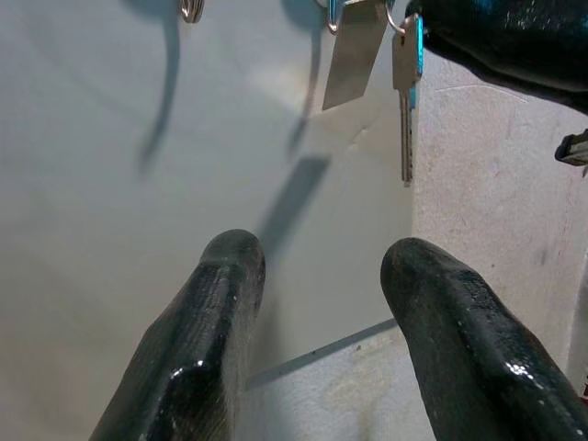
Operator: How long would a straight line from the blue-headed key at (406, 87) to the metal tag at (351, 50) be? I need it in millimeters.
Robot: 36
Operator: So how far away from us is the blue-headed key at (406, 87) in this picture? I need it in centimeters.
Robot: 13.6
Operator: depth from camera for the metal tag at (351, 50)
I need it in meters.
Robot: 0.158
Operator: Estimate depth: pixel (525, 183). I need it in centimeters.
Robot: 26.7
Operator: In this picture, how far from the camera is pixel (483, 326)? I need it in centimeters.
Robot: 6.2
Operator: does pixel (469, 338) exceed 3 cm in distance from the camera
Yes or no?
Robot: yes
